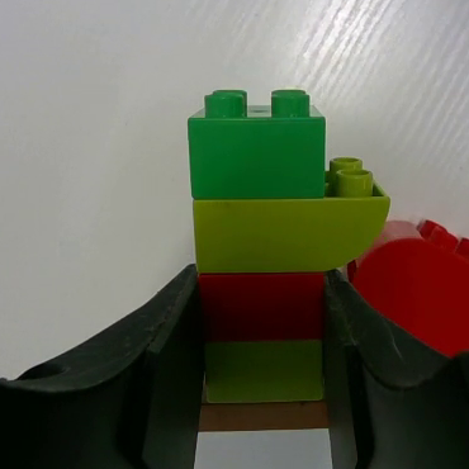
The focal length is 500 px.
Prompt: Sideways move to line up with the green brick at pixel 247,372, please. (in centimetres)
Response: Approximately 0.4 cm left.

Prompt: what sideways move puts the gripper in line with the red lego at pixel 247,306, in centimetres?
Response: Something like 0.4 cm left.

Prompt: i need the depth for the red lego at pixel 247,306
(in centimetres)
Response: The camera is 12.9 cm from the red lego at pixel 247,306.

